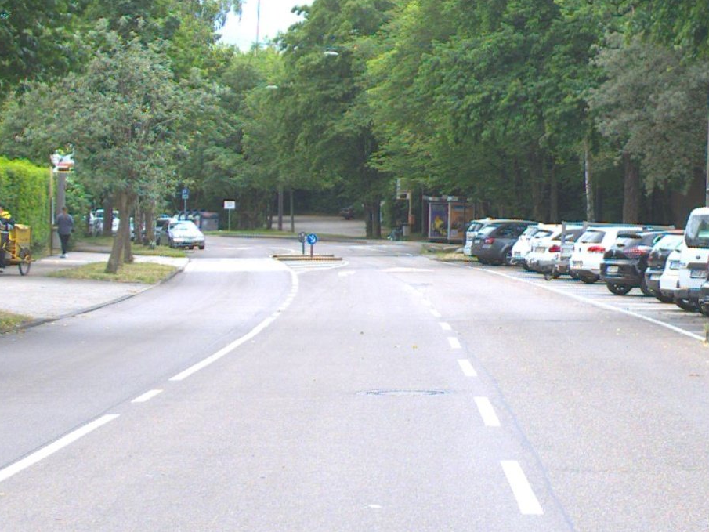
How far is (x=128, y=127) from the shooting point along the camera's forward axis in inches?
2515

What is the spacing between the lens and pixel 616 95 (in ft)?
257

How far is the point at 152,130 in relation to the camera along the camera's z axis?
66754 mm

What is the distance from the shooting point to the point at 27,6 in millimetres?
33936

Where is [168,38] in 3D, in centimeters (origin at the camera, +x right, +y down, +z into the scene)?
(-494, -601, 7165)

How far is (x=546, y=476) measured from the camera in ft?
52.9

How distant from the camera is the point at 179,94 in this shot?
66.1 metres

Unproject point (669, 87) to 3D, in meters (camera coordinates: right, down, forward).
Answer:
(9.07, -5.12, 77.10)

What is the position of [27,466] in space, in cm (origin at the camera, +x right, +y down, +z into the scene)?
(-206, 125, 1698)

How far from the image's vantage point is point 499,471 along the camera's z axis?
53.8 feet

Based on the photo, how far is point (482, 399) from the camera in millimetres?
22841

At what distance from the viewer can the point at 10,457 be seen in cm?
1751
